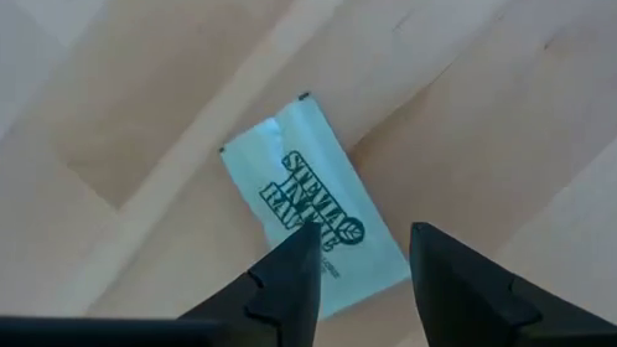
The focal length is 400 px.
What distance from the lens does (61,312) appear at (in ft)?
0.453

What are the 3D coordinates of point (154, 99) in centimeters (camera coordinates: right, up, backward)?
(-5.0, 2.4, -13.1)

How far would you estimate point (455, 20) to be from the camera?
0.117 metres

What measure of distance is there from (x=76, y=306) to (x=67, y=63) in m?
0.082

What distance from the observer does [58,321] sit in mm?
37

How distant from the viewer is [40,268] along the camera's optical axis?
0.139 meters

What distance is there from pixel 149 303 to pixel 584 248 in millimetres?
136

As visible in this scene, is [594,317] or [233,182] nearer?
[594,317]

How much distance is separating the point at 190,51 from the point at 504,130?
0.328 feet

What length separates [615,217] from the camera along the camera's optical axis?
0.113 m

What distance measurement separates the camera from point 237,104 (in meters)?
0.127

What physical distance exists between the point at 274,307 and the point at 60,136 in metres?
0.112

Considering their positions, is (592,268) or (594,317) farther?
(592,268)

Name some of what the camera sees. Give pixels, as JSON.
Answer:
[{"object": "flat packet", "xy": [311, 217]}]

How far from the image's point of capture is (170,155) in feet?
0.429

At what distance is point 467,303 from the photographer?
0.071 m

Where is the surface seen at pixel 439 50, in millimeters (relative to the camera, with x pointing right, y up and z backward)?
(39, 37, -118)
